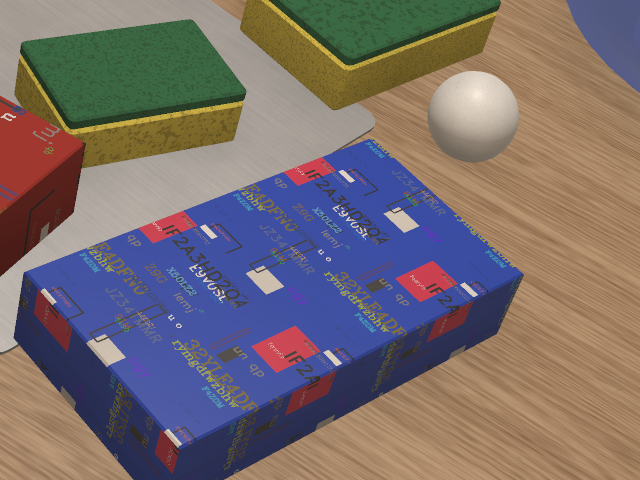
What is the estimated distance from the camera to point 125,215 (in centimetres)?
64.0

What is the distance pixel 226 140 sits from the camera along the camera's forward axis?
68.7cm

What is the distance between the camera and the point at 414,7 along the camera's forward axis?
74.8 cm

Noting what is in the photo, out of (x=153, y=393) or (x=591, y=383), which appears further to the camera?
(x=591, y=383)

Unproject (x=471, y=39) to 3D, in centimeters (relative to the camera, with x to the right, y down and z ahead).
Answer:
(7.7, -10.2, 77.4)

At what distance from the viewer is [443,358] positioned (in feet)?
2.025

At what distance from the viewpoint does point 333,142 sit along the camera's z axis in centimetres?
71.0

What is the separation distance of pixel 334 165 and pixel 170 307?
4.59 inches

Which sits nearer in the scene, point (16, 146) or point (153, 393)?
point (153, 393)

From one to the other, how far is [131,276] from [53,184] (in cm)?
6.1

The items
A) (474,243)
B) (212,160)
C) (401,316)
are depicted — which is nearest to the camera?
(401,316)

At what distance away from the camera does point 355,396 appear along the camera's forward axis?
58.1cm

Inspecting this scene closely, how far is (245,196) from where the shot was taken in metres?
0.610

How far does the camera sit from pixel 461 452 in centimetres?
59.0

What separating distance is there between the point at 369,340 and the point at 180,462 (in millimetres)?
91

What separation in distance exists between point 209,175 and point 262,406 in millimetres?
167

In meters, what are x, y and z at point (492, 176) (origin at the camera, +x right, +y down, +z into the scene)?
(0.082, -0.030, 0.722)
